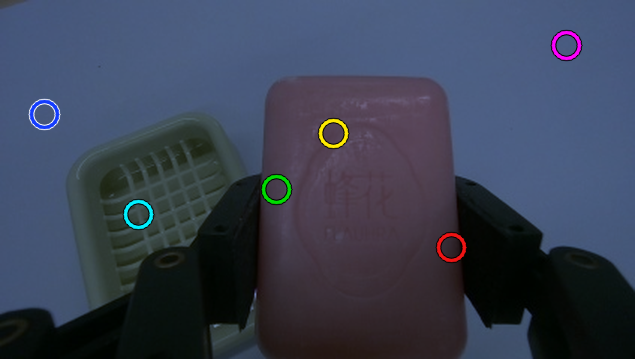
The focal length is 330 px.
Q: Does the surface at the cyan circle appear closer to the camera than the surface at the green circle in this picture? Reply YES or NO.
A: NO
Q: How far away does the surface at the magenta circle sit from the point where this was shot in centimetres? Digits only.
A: 23.7
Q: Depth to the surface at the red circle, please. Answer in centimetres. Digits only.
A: 7.8
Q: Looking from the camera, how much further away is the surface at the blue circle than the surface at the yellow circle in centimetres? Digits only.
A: 14.1
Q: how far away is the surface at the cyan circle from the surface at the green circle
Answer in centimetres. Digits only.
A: 13.4
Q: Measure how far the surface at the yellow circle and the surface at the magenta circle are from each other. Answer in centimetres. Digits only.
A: 25.5
